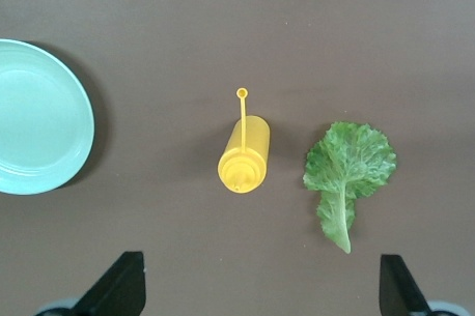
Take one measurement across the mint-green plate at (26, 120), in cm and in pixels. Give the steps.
True span ≈ 19.5 cm
Edges: (26, 44), (26, 194)
Apparent span = 194 − 44 = 150 px
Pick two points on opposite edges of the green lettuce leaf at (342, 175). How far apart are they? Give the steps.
True span ≈ 14.0 cm
Edges: (320, 218), (370, 126)
Apparent span = √((370 − 320)² + (218 − 126)²) = 105 px
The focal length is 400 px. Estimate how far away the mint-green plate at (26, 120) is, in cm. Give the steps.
Distance from the camera = focal length × true span / apparent span = 400 × 19.5 / 150 = 52.0 cm
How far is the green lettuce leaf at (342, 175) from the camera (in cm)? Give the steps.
Distance from the camera = focal length × true span / apparent span = 400 × 14.0 / 105 = 53.3 cm
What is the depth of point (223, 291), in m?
0.587
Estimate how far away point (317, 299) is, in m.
0.594
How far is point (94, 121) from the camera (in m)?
0.522
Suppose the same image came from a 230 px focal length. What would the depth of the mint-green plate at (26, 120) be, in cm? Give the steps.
Distance from the camera = focal length × true span / apparent span = 230 × 19.5 / 150 = 29.9 cm
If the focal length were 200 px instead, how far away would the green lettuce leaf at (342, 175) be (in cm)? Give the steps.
Distance from the camera = focal length × true span / apparent span = 200 × 14.0 / 105 = 26.7 cm
